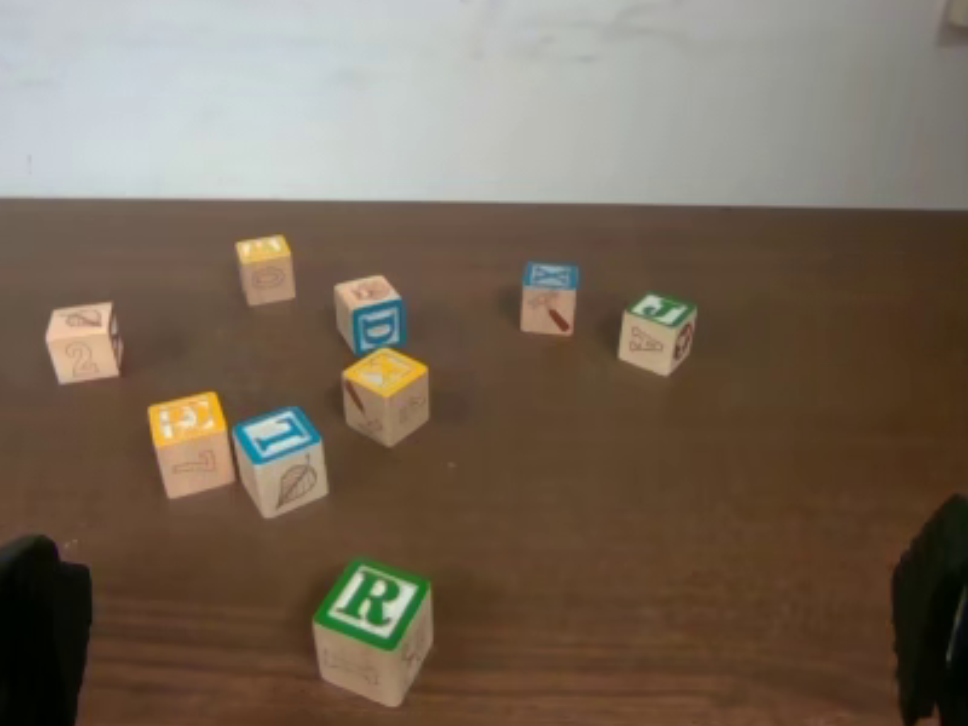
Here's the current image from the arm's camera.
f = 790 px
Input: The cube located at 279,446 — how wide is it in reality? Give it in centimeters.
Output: 3.6
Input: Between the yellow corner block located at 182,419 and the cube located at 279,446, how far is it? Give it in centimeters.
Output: 4.8
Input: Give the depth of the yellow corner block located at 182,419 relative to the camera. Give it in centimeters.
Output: 34.2
